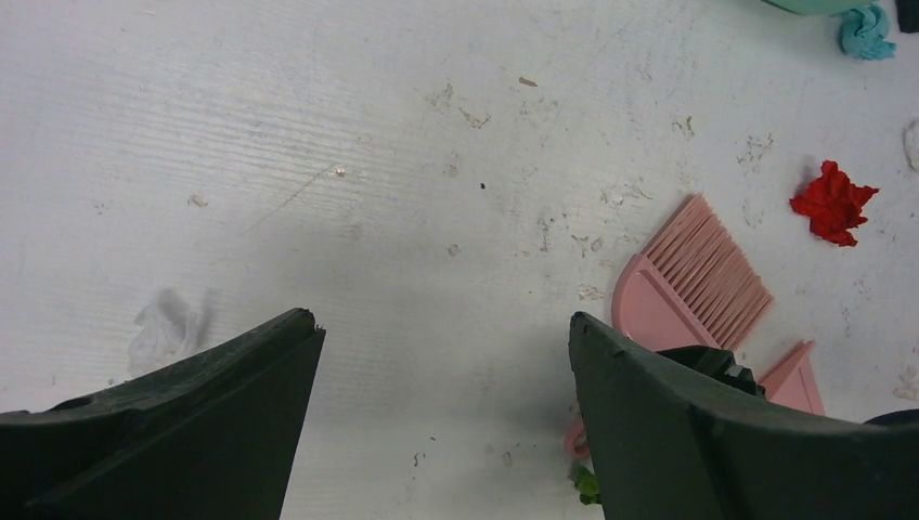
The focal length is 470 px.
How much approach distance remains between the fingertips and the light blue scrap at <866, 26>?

10.8 inches

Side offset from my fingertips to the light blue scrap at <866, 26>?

Right: 11.9 inches

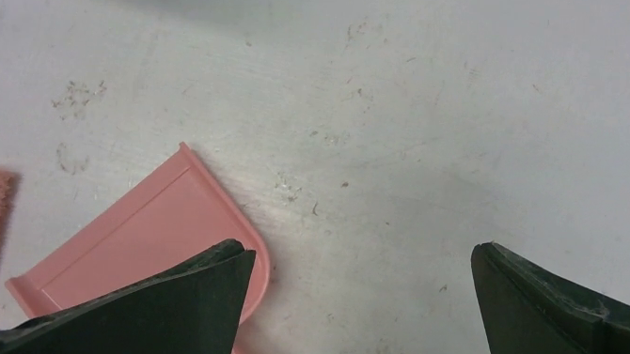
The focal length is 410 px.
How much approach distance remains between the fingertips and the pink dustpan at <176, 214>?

3.8 inches

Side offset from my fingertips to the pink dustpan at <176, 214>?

Left: 5.2 inches

